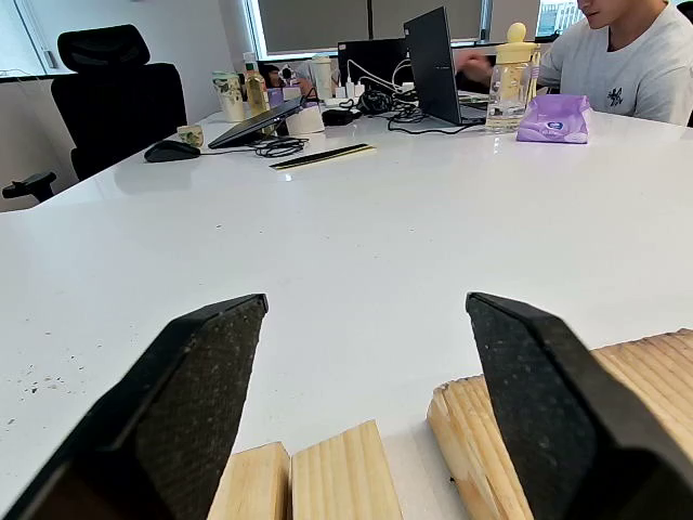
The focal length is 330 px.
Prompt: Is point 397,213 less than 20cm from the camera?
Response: no

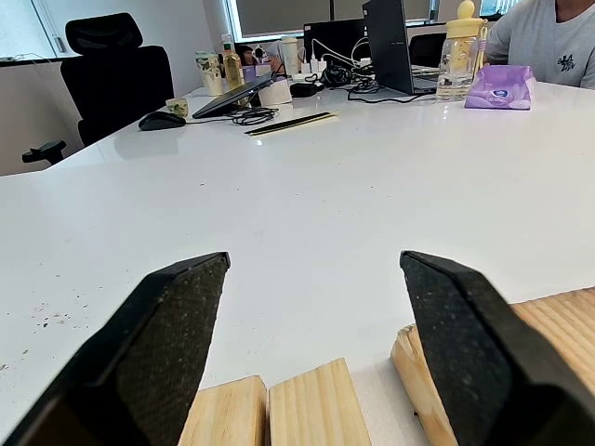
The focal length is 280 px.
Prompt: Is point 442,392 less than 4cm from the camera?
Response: no

